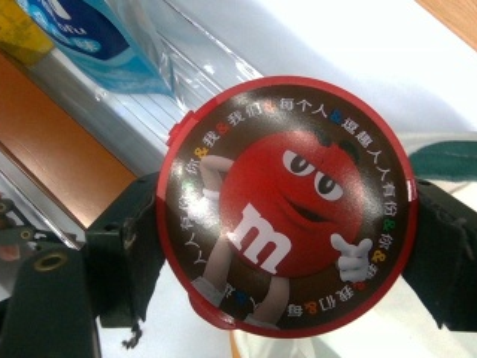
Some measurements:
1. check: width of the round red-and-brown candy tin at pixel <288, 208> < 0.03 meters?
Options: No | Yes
No
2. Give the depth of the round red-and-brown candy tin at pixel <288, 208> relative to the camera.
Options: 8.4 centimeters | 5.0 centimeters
8.4 centimeters
